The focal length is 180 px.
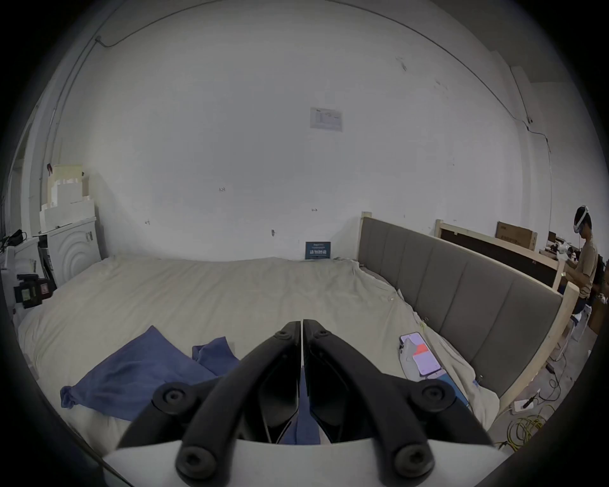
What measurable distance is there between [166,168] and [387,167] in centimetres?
158.6

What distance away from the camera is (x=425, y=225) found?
1.343 meters

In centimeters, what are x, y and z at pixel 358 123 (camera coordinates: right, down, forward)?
(37.7, -84.8, 105.5)

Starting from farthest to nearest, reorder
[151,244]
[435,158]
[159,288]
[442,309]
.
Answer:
1. [435,158]
2. [151,244]
3. [159,288]
4. [442,309]

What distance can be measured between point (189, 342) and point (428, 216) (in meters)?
1.776

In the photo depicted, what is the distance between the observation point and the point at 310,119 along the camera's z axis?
1009 mm

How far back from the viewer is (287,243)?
1.207m

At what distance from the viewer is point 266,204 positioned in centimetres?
112.1

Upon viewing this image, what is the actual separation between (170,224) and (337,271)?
3.820 ft

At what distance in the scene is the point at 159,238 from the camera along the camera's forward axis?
1.047 meters

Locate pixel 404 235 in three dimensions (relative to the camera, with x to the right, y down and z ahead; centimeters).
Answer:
(43.4, -3.7, 70.6)

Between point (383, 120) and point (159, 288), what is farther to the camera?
point (383, 120)

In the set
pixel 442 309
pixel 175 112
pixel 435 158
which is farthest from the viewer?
pixel 435 158

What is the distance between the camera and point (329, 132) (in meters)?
1.050

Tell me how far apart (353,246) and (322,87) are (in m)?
1.191

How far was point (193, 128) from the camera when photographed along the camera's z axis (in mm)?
898

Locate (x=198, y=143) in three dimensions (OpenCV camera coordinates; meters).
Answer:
(-0.703, -0.666, 0.935)

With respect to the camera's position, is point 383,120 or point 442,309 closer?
point 442,309

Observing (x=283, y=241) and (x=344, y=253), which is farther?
(x=344, y=253)

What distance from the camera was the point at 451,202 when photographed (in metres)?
1.330

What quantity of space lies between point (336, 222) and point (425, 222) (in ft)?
2.756

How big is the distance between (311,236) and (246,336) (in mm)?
833

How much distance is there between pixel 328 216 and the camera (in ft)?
3.945
